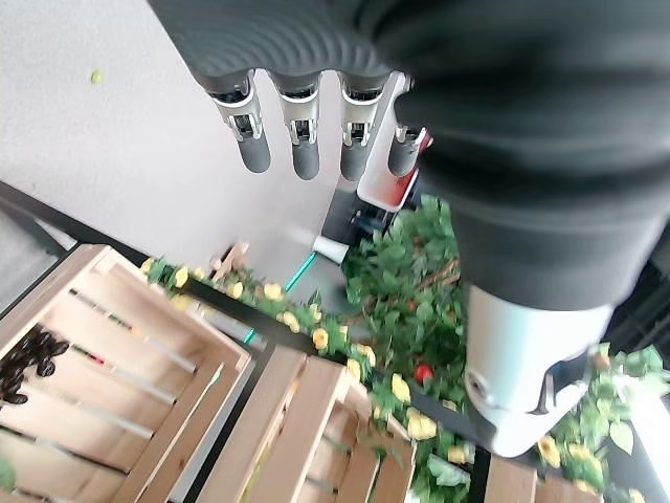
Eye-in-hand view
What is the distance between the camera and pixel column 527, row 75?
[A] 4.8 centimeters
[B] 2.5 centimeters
A
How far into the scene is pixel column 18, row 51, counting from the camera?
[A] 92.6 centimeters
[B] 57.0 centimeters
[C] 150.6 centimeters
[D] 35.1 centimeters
B
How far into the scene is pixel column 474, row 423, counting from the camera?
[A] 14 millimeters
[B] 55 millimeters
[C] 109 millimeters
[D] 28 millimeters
C
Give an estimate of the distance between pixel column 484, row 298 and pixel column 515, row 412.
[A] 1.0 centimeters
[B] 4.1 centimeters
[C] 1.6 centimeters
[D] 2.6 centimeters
B
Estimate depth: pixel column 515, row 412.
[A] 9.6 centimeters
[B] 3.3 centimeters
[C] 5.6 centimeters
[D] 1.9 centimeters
A
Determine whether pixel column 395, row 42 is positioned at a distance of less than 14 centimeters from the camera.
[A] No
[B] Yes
B
